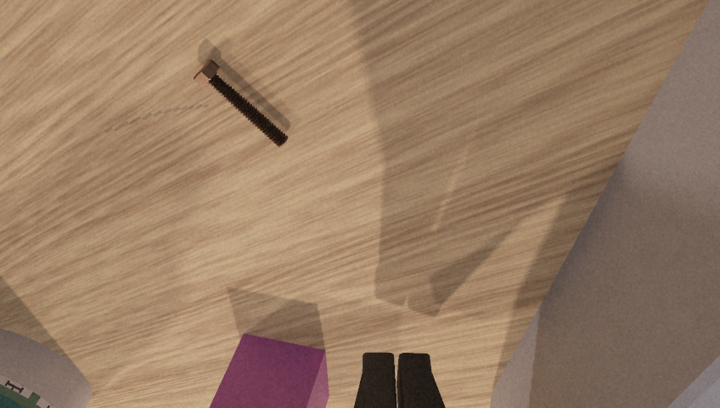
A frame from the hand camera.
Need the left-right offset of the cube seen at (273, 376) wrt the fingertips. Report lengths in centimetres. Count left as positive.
3.2
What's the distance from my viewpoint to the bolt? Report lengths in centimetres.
11.1
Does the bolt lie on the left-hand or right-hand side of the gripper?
left
